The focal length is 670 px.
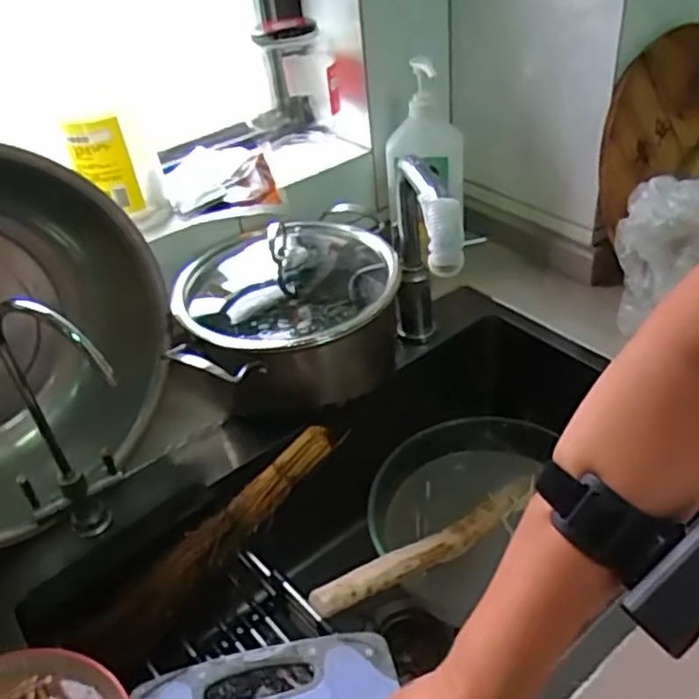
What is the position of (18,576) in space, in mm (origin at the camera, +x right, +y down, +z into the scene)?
(-322, 221, 652)

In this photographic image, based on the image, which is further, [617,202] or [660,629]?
[617,202]

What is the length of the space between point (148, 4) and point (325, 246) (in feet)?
1.827

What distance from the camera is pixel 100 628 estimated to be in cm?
63.2

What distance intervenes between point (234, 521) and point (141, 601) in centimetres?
11.7

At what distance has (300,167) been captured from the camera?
0.925 m

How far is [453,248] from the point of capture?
60.4cm

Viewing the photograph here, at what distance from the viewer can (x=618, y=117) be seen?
2.404ft

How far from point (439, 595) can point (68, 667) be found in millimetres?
367

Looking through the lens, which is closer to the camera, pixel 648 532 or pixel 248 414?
pixel 648 532

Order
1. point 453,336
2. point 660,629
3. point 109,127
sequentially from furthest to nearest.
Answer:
point 453,336, point 109,127, point 660,629

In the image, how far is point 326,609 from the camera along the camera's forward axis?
59.2 cm

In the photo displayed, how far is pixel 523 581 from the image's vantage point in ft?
1.192

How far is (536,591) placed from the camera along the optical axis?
35.5 cm

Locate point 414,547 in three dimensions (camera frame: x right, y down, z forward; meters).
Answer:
(0.066, 0.201, 0.683)

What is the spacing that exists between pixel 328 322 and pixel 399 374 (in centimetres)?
10.9

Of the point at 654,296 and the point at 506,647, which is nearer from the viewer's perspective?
the point at 506,647

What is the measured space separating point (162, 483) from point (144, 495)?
23mm

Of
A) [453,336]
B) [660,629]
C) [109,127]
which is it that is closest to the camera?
[660,629]

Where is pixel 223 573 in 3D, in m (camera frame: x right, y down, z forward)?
(-0.125, 0.222, 0.664)

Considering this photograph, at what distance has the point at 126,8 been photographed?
1.013 m

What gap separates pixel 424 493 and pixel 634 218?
1.648 ft

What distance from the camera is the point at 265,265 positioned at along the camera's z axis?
78.8 cm
